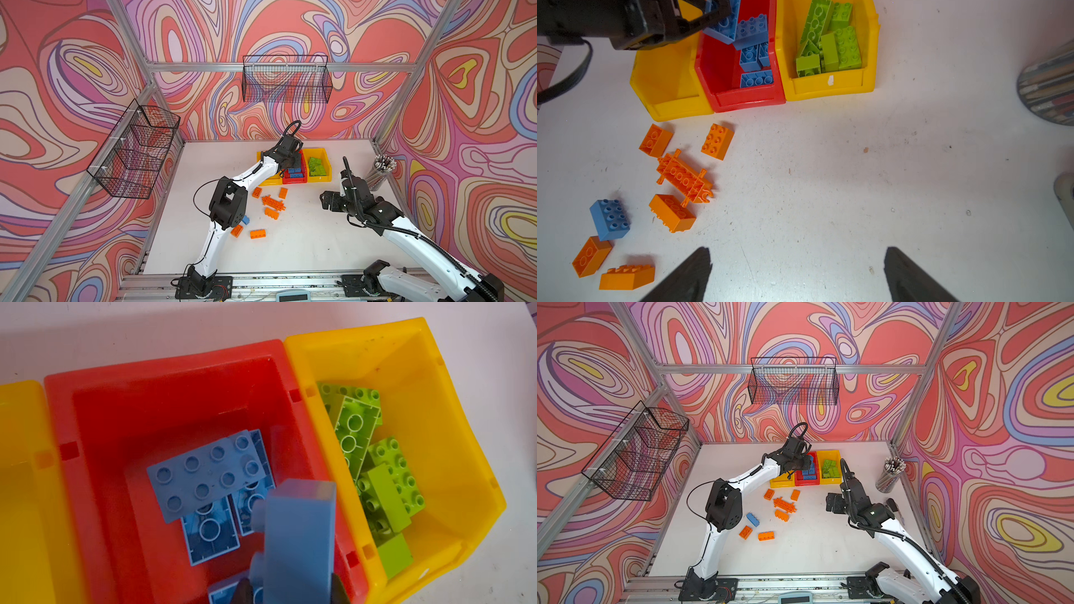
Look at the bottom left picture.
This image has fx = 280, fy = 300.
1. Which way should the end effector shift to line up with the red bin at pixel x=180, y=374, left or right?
left
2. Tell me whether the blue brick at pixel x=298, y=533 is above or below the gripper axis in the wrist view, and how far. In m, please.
up by 0.033
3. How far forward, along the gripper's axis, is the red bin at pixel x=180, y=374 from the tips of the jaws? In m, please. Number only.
0.084
